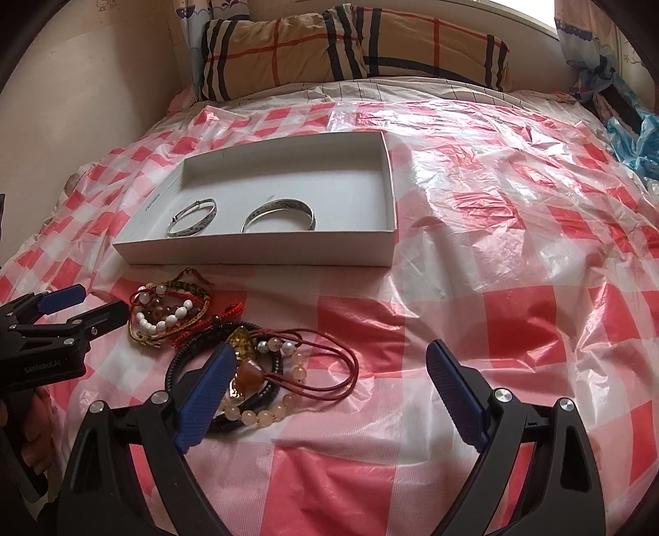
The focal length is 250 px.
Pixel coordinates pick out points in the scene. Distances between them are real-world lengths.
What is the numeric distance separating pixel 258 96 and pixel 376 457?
977 millimetres

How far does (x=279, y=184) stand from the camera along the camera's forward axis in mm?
271

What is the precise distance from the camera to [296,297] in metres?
0.17

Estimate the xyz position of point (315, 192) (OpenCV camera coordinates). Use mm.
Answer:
(-16, -88, 254)

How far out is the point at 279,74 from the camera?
657 millimetres

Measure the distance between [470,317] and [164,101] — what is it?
1.38 meters

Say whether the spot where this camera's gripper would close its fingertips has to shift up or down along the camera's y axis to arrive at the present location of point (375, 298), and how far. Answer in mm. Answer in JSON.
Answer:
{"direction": "up", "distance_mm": 22}

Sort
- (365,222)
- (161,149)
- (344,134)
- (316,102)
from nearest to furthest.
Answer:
(365,222)
(344,134)
(161,149)
(316,102)

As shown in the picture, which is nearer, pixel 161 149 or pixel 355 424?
pixel 355 424

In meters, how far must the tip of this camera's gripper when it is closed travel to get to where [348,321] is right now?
0.03

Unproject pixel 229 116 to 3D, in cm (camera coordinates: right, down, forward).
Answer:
(-27.8, -43.7, 54.9)

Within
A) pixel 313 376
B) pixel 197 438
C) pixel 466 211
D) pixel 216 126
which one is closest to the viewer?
pixel 197 438

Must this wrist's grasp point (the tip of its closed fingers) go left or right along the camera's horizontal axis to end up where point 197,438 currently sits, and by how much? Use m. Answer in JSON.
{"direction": "left", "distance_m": 0.046}

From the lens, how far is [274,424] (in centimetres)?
11.2

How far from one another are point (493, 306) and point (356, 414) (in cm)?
10.3

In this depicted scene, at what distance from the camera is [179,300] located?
0.18m

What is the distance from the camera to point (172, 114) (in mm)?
724

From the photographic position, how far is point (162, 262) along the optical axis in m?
0.21

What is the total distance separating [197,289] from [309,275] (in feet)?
0.31

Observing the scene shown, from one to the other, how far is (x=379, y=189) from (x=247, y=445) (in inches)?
9.60

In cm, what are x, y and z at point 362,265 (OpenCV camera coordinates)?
(2.3, -0.8, 18.4)

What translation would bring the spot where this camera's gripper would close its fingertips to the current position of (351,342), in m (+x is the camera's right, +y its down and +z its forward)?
(0.011, 0.003, 0.022)

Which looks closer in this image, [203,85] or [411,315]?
[411,315]

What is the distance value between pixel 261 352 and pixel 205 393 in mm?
69

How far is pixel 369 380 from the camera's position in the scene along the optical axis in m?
0.13

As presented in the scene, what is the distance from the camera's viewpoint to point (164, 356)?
147 mm

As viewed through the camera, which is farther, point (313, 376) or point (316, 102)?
point (316, 102)
